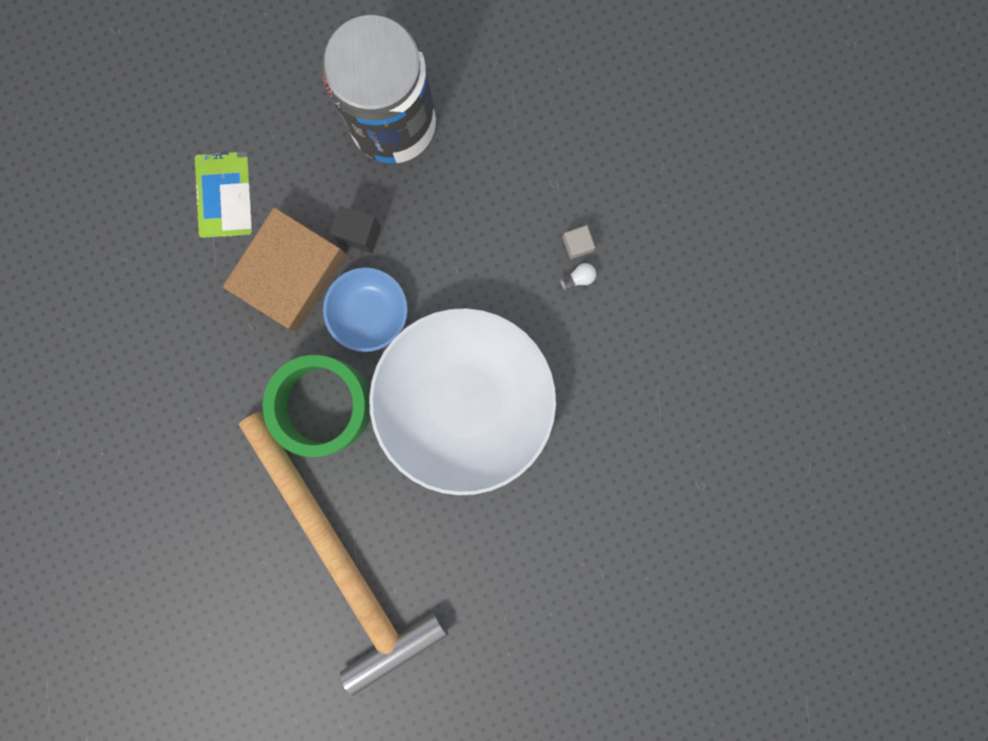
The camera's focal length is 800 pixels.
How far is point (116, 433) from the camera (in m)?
0.810
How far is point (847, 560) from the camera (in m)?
0.805
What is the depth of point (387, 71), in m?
0.673
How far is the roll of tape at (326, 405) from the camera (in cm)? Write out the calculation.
True span ≈ 10.2 cm
Opposite edges: (263, 405), (369, 405)
Span in the image = 369 - 263 = 106 px
Distance from the camera = focal length × true span / span in the image = 800 × 10.2 / 106 = 77.0 cm
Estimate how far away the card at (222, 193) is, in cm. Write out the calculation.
True span ≈ 8.6 cm
Opposite edges: (220, 153), (225, 236)
Span in the image = √((225 - 220)² + (236 - 153)²) = 83 px
Distance from the camera = focal length × true span / span in the image = 800 × 8.6 / 83 = 82.9 cm
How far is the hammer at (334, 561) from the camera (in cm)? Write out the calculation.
True span ≈ 28.6 cm
Opposite edges: (244, 419), (400, 665)
Span in the image = √((400 - 244)² + (665 - 419)²) = 291 px
Distance from the camera = focal length × true span / span in the image = 800 × 28.6 / 291 = 78.6 cm
